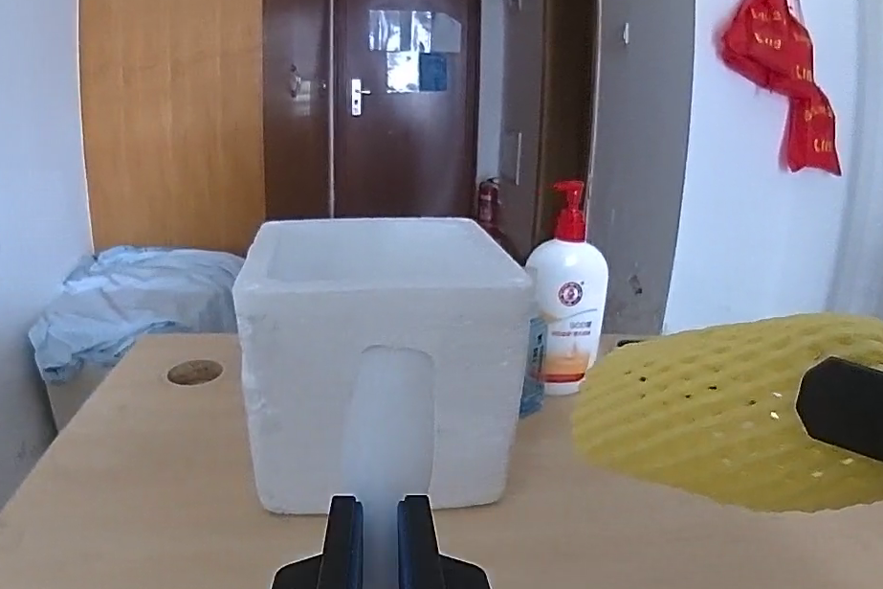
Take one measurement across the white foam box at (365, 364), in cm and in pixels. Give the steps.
Actual size ≈ 17.1 cm
Edge pixels: (242, 370), (526, 357)
Size in pixels = √((526 − 242)² + (370 − 357)²) = 284 px
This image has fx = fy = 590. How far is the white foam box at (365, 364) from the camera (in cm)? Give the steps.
Depth = focal length × actual size / size in pixels = 590 × 17.1 / 284 = 35.5 cm
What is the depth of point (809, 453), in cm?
11.2
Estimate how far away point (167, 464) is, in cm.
44.6
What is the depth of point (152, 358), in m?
0.63
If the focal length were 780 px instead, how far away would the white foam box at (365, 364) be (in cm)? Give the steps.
Depth = focal length × actual size / size in pixels = 780 × 17.1 / 284 = 47.0 cm
